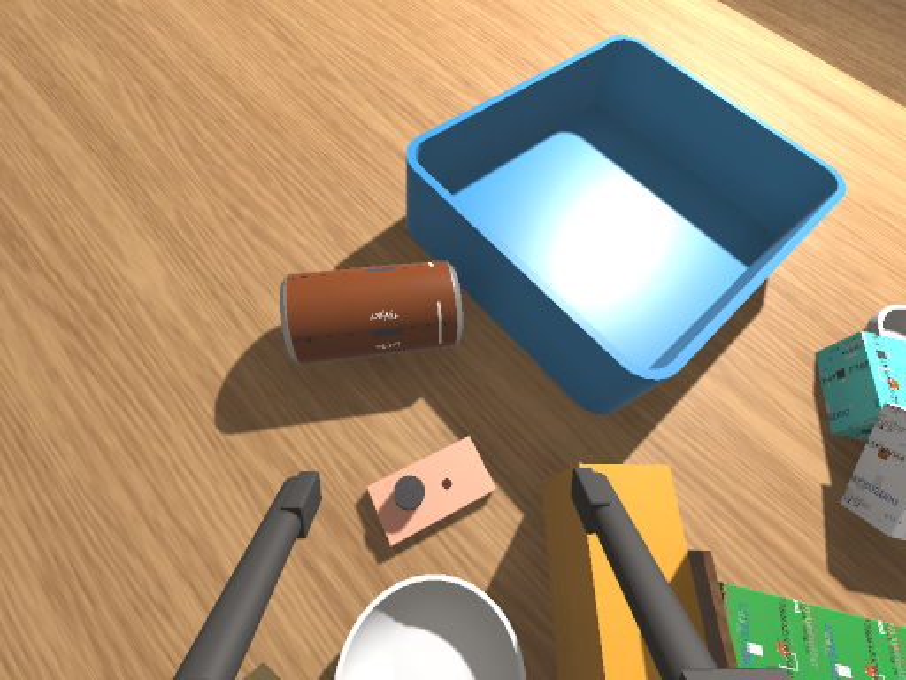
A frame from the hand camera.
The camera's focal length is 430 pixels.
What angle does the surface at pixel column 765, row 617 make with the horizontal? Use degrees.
0

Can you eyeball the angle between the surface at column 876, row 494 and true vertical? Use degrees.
0

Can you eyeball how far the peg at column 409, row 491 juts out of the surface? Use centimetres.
1.4

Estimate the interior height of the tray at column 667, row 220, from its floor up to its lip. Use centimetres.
7.3

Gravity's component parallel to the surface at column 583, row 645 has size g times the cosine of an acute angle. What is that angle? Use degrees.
0

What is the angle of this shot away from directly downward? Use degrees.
26

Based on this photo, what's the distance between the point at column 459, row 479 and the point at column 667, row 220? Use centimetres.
32.8

